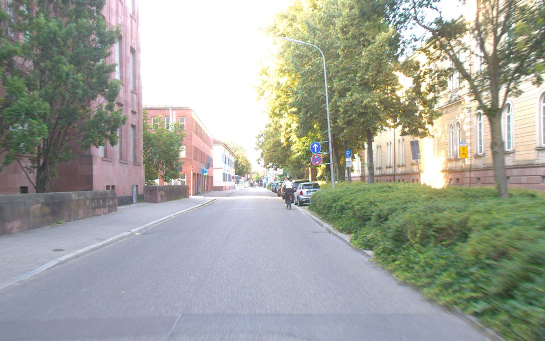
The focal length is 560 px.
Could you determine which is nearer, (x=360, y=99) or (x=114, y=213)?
(x=114, y=213)

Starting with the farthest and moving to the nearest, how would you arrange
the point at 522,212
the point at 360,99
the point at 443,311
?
1. the point at 360,99
2. the point at 522,212
3. the point at 443,311

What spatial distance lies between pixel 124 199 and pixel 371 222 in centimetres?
1961

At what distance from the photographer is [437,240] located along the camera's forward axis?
31.2 feet

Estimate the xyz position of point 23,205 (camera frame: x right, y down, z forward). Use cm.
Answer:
(-712, 94, 1594)

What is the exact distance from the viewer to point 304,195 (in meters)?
35.0

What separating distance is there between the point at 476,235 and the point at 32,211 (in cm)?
1324

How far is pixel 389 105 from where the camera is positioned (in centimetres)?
3347

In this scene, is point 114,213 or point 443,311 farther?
point 114,213

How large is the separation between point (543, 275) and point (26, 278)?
8255 millimetres

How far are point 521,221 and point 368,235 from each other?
6.33m

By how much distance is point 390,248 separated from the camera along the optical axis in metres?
10.5

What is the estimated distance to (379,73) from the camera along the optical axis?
107ft

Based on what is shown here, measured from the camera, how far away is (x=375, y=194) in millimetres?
19119

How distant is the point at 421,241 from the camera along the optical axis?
959cm

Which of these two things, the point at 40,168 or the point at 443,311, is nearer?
the point at 443,311

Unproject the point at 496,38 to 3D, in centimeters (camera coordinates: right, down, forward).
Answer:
(519, -290, 1300)

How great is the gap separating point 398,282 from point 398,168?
6652cm

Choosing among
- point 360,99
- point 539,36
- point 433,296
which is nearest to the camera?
point 433,296

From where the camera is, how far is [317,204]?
1063 inches

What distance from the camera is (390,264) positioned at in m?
10.0

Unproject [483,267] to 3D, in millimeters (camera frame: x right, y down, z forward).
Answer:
(2517, 1106, 6691)

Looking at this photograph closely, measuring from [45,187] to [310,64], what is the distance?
2240cm
